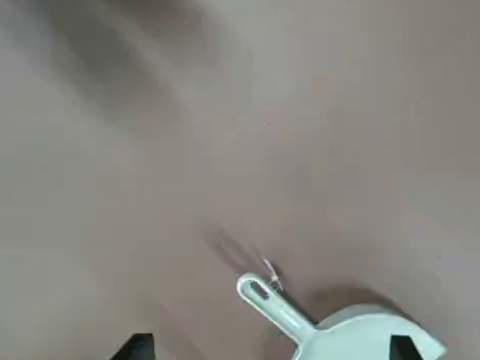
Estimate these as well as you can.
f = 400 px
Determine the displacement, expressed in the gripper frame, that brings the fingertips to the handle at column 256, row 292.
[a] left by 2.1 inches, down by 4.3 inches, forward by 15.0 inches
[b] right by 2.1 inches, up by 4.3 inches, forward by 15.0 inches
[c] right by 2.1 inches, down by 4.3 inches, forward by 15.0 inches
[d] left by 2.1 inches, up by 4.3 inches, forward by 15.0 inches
[a]

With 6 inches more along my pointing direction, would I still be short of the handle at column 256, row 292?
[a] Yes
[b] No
[a]

